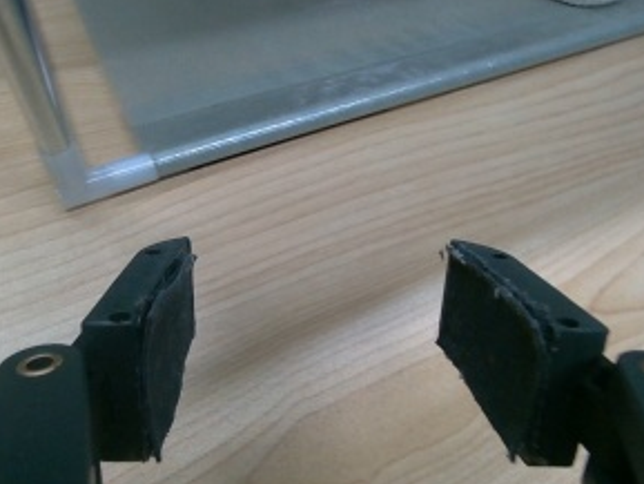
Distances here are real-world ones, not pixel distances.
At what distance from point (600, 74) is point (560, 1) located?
6.6 cm

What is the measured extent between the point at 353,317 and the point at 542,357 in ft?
0.290

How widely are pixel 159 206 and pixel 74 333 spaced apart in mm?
54

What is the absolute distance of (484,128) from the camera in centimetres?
22.1

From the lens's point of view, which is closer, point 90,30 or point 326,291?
point 326,291

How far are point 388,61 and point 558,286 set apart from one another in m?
0.128

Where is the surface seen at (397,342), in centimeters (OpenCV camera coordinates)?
(2.4, 3.2, 15.8)

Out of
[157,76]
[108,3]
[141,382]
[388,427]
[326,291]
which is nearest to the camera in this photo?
[141,382]

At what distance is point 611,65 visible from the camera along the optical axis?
263mm

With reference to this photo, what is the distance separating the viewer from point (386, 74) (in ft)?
0.749

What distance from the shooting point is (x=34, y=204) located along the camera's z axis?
0.165m

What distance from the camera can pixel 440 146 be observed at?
0.211 metres

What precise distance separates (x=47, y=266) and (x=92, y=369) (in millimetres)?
103

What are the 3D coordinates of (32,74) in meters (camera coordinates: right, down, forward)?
(-0.079, -0.046, 0.125)

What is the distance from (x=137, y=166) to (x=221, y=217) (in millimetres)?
36

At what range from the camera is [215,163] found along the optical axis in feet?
0.615

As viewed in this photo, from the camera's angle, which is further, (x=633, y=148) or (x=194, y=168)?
(x=633, y=148)

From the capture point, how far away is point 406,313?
0.538 ft

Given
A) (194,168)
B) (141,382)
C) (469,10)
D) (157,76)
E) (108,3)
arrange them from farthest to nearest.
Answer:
(469,10) → (108,3) → (157,76) → (194,168) → (141,382)

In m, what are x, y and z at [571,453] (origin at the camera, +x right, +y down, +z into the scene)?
(0.038, 0.033, 0.078)

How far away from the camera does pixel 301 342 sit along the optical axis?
15.2cm

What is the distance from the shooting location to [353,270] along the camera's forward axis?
17.0 cm

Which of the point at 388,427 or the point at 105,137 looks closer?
the point at 388,427
